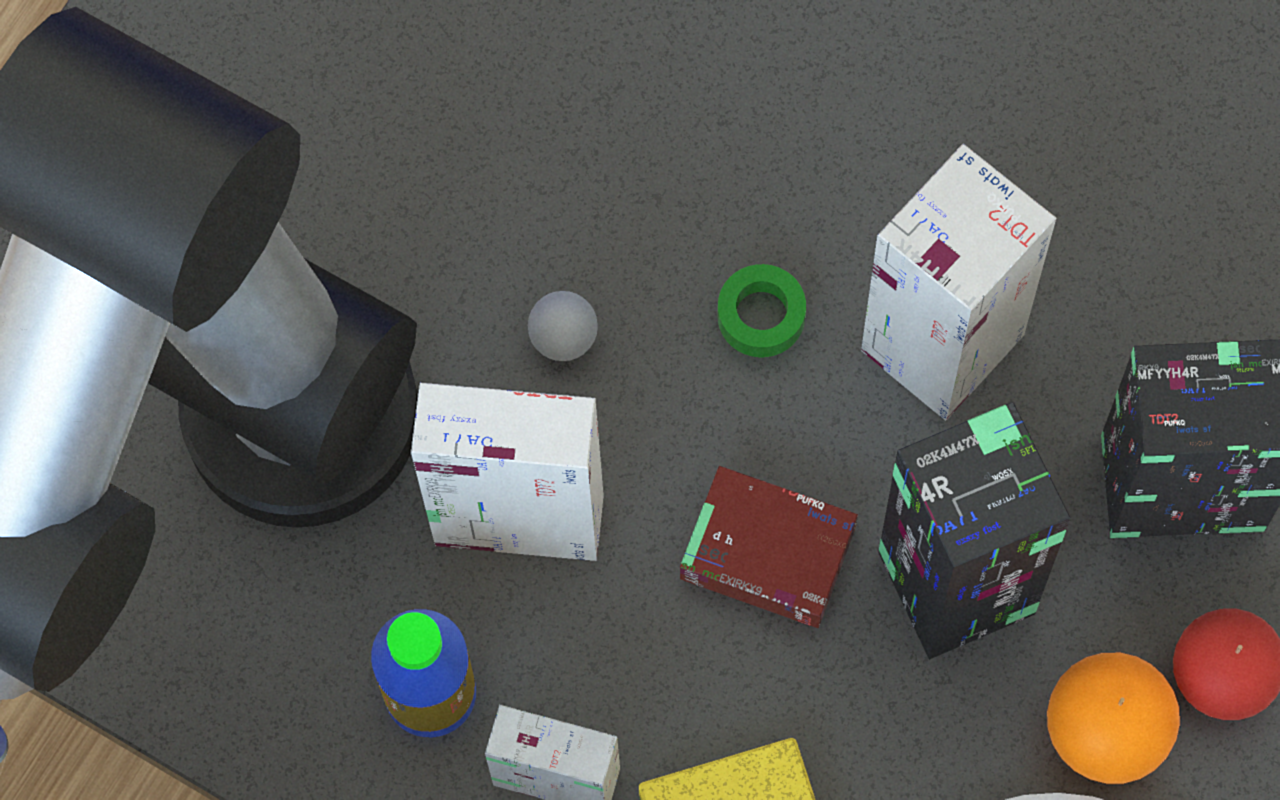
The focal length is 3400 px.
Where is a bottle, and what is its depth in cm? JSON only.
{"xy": [424, 672], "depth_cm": 192.6}
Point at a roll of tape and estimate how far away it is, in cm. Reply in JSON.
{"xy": [761, 283], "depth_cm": 209.9}
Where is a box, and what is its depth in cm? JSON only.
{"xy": [1194, 440], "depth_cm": 190.4}
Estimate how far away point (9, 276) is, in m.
1.618
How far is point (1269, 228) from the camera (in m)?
2.122
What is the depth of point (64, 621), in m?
1.702
